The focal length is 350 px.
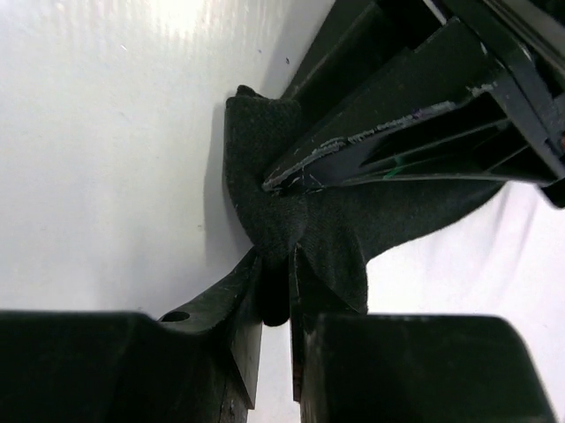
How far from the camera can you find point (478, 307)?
0.937ft

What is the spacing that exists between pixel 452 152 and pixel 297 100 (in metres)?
0.063

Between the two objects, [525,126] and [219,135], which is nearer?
[525,126]

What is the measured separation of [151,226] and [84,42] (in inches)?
2.80

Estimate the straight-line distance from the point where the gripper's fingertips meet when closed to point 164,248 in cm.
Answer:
4.9

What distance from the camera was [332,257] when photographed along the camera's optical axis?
17.0 cm

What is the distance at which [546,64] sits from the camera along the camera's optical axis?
79 mm

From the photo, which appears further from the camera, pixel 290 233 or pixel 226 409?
pixel 290 233

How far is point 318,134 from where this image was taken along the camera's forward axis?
0.113 m

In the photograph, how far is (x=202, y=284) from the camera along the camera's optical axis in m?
0.165

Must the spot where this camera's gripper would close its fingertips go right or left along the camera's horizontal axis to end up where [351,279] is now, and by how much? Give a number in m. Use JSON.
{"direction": "right", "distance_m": 0.037}

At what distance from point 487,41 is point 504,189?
8.06 inches

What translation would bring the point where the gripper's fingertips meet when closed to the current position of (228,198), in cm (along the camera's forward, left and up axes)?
(0.9, 2.3, 2.4)

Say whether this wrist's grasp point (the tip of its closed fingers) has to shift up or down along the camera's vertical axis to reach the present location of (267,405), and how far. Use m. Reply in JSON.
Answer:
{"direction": "down", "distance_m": 0.101}

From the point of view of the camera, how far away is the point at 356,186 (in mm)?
174

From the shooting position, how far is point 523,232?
0.282 meters

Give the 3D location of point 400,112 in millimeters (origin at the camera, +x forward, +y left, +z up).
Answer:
(95, -30, 27)

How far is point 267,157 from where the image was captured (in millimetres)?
128

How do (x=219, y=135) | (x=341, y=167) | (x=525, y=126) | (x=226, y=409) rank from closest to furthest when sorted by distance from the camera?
(x=226, y=409) < (x=525, y=126) < (x=341, y=167) < (x=219, y=135)

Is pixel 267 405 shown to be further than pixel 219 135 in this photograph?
Yes

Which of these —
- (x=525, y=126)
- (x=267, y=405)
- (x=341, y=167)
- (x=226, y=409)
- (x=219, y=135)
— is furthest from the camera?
(x=267, y=405)

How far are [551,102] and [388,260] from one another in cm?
14.2

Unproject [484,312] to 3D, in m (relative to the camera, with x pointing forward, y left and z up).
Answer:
(0.292, -0.165, -0.087)

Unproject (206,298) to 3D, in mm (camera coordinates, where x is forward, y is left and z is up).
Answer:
(89, 21, -23)

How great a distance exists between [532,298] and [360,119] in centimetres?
32.3

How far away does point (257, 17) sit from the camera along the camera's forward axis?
0.140 m

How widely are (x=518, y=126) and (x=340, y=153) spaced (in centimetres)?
5.1
